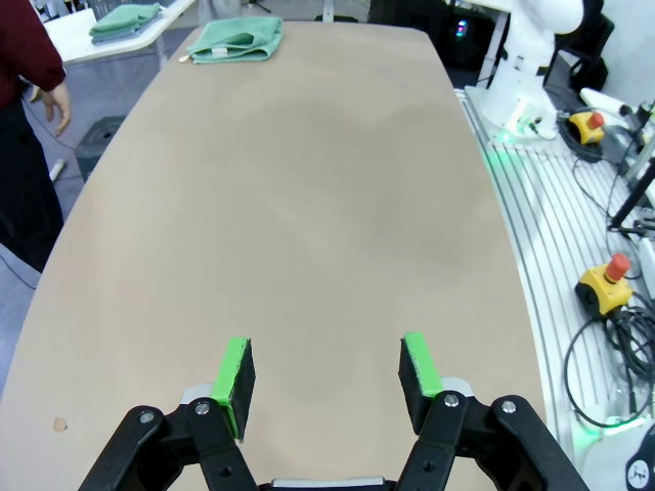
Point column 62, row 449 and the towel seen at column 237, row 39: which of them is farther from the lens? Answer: towel seen at column 237, row 39
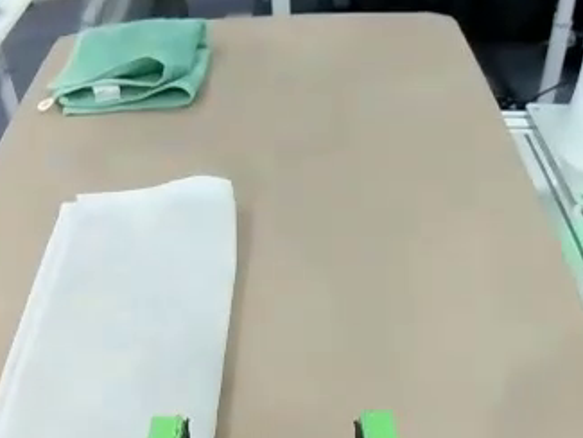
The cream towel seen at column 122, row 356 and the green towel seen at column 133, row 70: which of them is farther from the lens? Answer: green towel
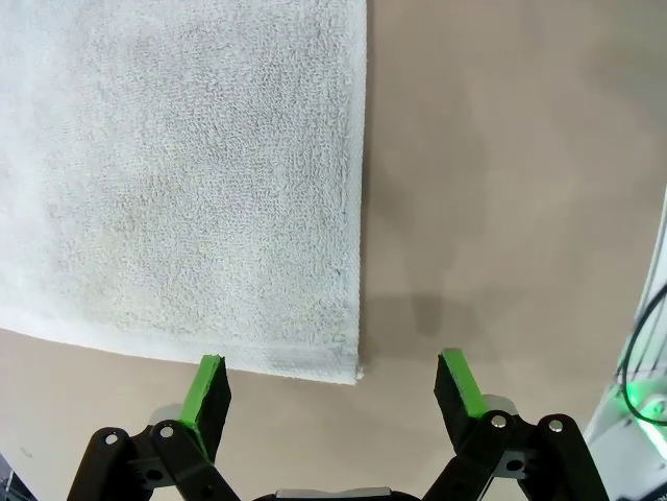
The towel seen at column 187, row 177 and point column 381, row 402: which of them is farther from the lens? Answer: point column 381, row 402
